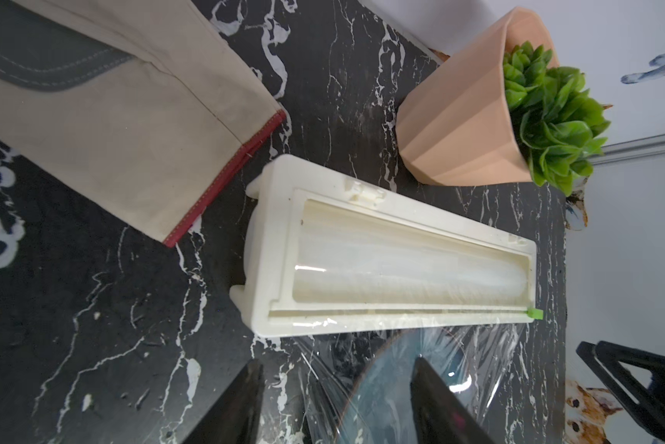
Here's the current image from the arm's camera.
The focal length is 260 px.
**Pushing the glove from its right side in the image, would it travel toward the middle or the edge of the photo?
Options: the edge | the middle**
the edge

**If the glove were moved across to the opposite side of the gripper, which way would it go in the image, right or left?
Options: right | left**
right

